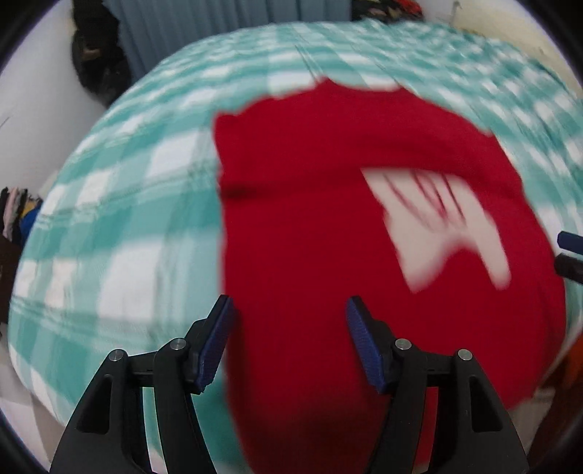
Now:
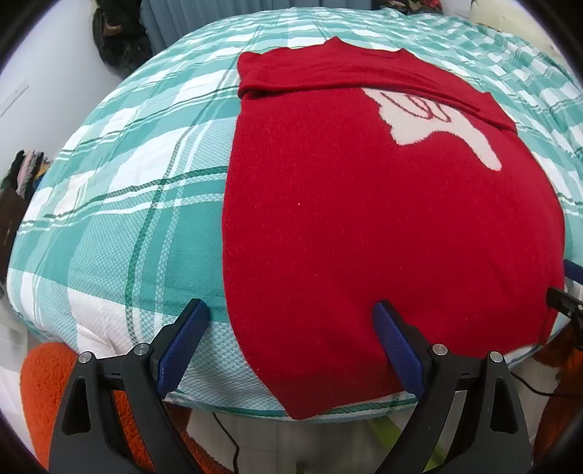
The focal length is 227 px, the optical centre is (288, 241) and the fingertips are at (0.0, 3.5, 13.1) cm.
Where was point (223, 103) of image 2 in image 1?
[202, 201]
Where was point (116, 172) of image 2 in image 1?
[100, 289]
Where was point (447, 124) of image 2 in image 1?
[459, 226]
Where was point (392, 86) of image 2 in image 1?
[398, 166]
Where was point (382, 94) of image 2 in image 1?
[387, 182]
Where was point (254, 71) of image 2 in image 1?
[235, 151]
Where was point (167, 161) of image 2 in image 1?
[152, 299]
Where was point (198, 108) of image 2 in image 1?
[173, 201]
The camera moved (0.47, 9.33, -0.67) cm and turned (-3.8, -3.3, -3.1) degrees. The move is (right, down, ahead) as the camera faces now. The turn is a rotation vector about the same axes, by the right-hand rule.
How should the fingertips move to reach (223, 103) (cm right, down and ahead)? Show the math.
Same point in image 1: (202, 201)
Lens distortion: too large to triangulate
Estimated depth ≈ 20.2 cm
Right of the camera ≈ -6.9 cm
Down from the camera ≈ -14.7 cm
From the fingertips = (right, down, depth) - fingertips = (-6.9, -14.7, 20.2) - (0.0, 3.5, 13.1) = (-6.9, -18.2, 7.1) cm
Between the fingers? no
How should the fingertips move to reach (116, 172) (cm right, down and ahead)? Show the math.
Same point in image 1: (100, 289)
Lens distortion: too large to triangulate
Estimated depth ≈ 17.0 cm
Right of the camera ≈ -17.2 cm
Down from the camera ≈ -6.8 cm
From the fingertips = (right, down, depth) - fingertips = (-17.2, -6.8, 17.0) - (0.0, 3.5, 13.1) = (-17.2, -10.3, 3.9) cm
Between the fingers? no
